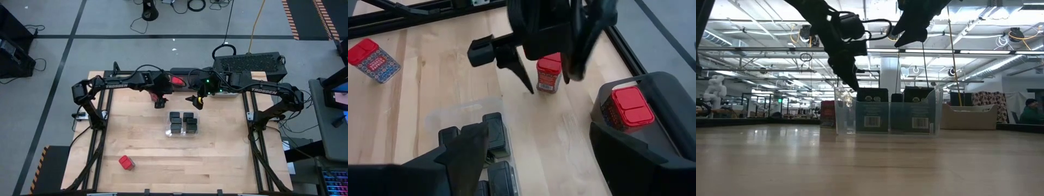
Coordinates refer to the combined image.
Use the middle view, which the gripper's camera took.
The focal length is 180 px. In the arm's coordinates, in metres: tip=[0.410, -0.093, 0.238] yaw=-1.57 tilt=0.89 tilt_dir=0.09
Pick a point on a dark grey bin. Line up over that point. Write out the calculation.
Dark grey bin: pixel (669, 103)
Where the gripper would land: (542, 175)
Offset right in the picture ≈ 0.232 m
Offset up in the picture ≈ 0.112 m
Picture right, in the arm's axes = (cos(yaw), sin(yaw)) = (cos(-1.57), sin(-1.57)) = (0.001, -1.000)
Picture up, in the arm's axes = (-sin(yaw), cos(yaw)) = (1.000, 0.001)
Move = offset right * picture right + offset up * picture up = 0.232 * (0.001, -1.000) + 0.112 * (1.000, 0.001) = (0.112, -0.232) m
Goal = tip + move = (0.410, -0.093) + (0.112, -0.232) = (0.522, -0.325) m
Length of the move = sqrt(0.112^2 + (-0.232)^2) = 0.258 m
Lined up before moving (within 0.02 m)? 0.258 >= 0.02, so no
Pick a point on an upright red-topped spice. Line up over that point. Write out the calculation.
Upright red-topped spice: pixel (550, 73)
Where the gripper would land: (542, 175)
Offset right in the picture ≈ 0.022 m
Offset up in the picture ≈ 0.167 m
Picture right, in the arm's axes = (cos(yaw), sin(yaw)) = (cos(-1.57), sin(-1.57)) = (0.001, -1.000)
Picture up, in the arm's axes = (-sin(yaw), cos(yaw)) = (1.000, 0.001)
Move = offset right * picture right + offset up * picture up = 0.022 * (0.001, -1.000) + 0.167 * (1.000, 0.001) = (0.167, -0.022) m
Goal = tip + move = (0.410, -0.093) + (0.167, -0.022) = (0.577, -0.115) m
Length of the move = sqrt(0.167^2 + (-0.022)^2) = 0.168 m
Lined up before moving (within 0.02 m)? 0.168 >= 0.02, so no
